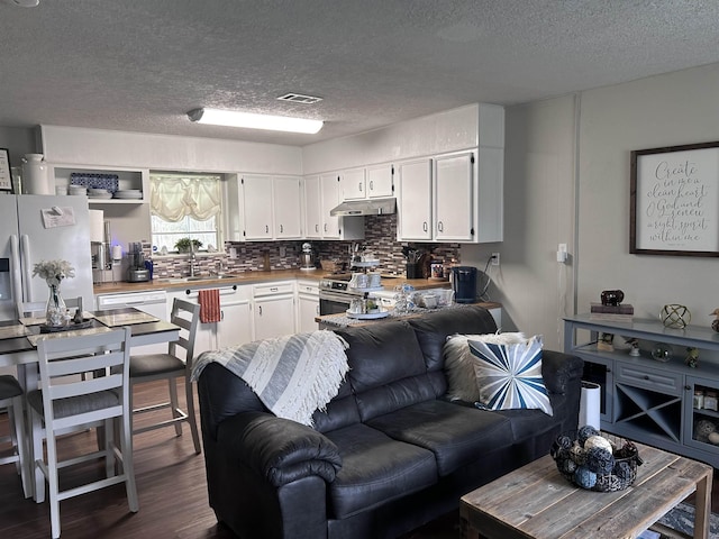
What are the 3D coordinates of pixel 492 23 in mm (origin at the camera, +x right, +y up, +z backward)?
(644, 1192, -2609)

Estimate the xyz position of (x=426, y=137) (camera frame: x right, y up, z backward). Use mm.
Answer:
(606, 1196, -4891)

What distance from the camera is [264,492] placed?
7.24 feet

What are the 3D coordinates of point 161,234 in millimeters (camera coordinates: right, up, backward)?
(-2283, 408, -6215)

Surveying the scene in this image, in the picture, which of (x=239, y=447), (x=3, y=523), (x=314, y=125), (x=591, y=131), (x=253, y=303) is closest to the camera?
(x=239, y=447)

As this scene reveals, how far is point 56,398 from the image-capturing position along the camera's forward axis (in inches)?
103

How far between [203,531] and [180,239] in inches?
165

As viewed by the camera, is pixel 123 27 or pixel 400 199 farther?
pixel 400 199

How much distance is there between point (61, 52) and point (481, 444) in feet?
9.93

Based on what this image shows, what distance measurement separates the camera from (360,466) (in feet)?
7.69

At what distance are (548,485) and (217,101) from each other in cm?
347

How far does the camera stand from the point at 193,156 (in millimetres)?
5805

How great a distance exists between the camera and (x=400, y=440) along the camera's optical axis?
8.75 feet

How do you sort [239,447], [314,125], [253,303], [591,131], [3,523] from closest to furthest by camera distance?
[239,447]
[3,523]
[591,131]
[314,125]
[253,303]

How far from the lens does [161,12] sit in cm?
241

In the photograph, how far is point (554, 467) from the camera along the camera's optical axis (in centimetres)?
225

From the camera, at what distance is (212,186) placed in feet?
21.2

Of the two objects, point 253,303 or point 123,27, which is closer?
point 123,27

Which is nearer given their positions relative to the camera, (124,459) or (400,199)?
(124,459)

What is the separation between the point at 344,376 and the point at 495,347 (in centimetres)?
89

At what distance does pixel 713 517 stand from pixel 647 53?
2.56m

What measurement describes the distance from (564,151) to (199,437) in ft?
11.5

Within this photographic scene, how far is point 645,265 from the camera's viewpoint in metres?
3.85
